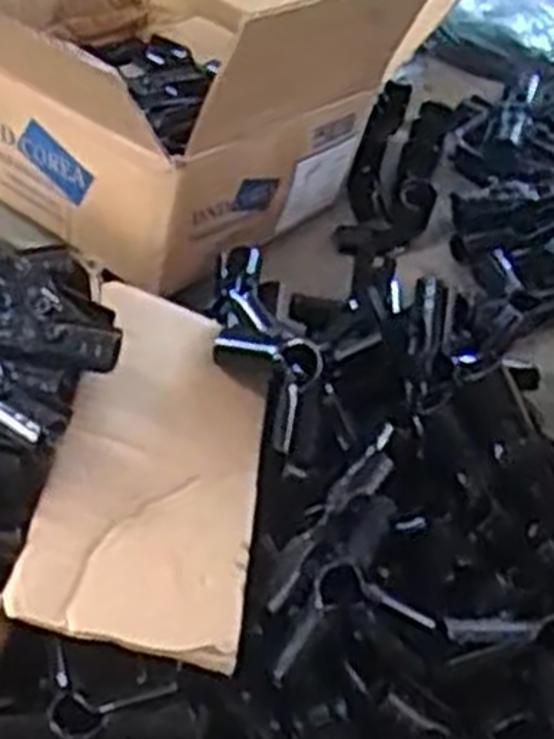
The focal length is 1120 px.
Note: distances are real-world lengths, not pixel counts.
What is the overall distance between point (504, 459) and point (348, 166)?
404 millimetres

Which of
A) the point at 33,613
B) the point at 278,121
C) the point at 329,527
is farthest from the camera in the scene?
the point at 278,121

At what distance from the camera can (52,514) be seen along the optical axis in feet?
2.285

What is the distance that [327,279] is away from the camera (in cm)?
106.6

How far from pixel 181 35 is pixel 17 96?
1.028 ft

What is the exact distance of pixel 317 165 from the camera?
103.5 cm

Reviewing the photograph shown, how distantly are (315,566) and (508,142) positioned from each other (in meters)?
0.607

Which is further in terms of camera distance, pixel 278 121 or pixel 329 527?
pixel 278 121

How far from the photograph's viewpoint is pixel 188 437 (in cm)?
76.6

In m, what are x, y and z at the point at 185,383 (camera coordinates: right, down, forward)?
(-0.065, 0.009, 0.793)

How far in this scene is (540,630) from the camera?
27.64 inches

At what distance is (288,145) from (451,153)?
26.0 centimetres

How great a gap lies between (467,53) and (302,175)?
35.4 centimetres

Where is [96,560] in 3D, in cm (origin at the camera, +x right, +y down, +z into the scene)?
(-10.9, 11.4, 68.9)

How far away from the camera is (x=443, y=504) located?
79.4 centimetres

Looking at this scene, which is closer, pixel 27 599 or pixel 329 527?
pixel 27 599

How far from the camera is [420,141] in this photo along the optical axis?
3.801 ft

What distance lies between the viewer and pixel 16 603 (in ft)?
2.165

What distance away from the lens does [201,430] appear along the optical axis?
77.4 cm

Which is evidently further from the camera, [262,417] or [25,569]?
[262,417]

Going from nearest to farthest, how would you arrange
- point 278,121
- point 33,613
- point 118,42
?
point 33,613, point 278,121, point 118,42

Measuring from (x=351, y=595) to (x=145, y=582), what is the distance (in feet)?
0.425

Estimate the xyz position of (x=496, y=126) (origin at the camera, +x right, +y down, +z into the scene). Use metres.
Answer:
(0.229, -0.254, 1.180)
